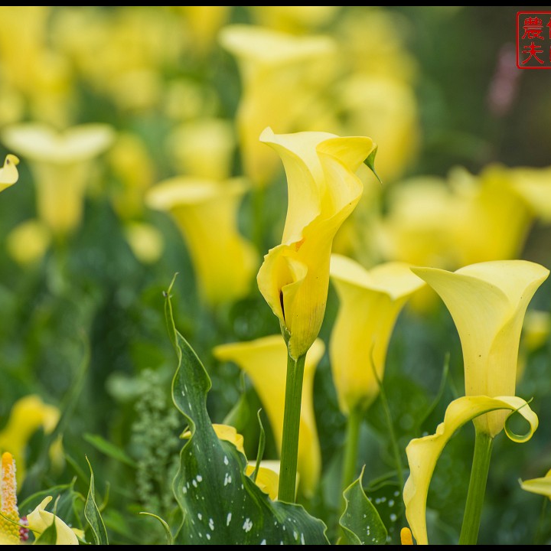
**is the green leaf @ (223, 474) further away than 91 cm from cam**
no

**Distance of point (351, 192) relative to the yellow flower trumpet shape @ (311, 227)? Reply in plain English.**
Straight-line distance, the yellow flower trumpet shape @ (311, 227) to point (351, 192): 2.4 cm.

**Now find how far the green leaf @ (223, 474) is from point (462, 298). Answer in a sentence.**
From point (462, 298) to the green leaf @ (223, 474) it is 14.0 cm.

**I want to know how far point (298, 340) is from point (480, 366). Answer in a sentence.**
From point (298, 340) to point (480, 366) it is 9.0 cm.

